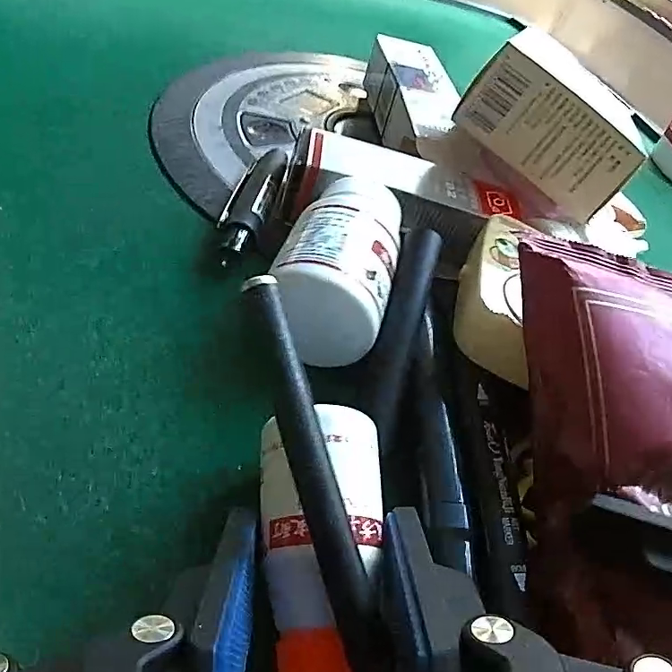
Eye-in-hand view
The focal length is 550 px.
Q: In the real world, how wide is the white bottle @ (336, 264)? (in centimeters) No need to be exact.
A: 3 centimeters.
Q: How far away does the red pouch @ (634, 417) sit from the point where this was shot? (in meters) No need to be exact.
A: 0.12 meters.
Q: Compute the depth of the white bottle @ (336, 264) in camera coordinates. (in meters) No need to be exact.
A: 0.14 meters.
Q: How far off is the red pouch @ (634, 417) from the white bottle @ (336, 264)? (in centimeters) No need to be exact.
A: 9 centimeters.
